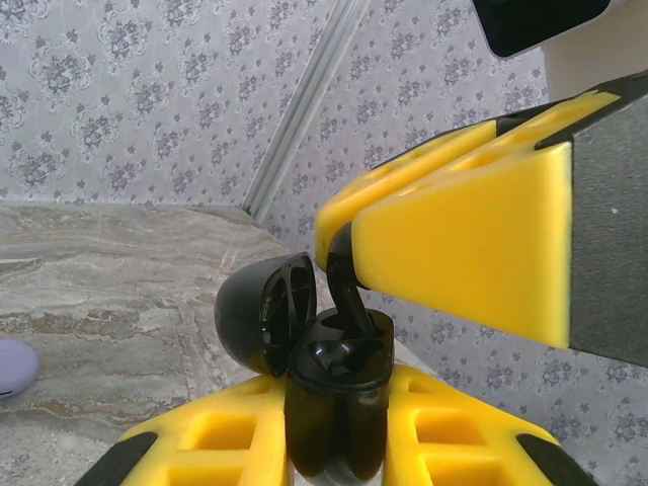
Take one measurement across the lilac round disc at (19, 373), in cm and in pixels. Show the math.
Real size ≈ 4.1 cm
Opposite edges: (19, 341), (19, 393)
Size in pixels = 393 − 341 = 52 px
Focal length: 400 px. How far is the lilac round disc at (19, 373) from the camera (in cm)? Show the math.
Depth = focal length × real size / size in pixels = 400 × 4.1 / 52 = 31.5 cm
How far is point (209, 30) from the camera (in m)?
0.585
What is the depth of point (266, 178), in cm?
86.6
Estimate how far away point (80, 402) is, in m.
0.316
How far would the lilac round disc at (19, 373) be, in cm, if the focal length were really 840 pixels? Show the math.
Depth = focal length × real size / size in pixels = 840 × 4.1 / 52 = 66.2 cm
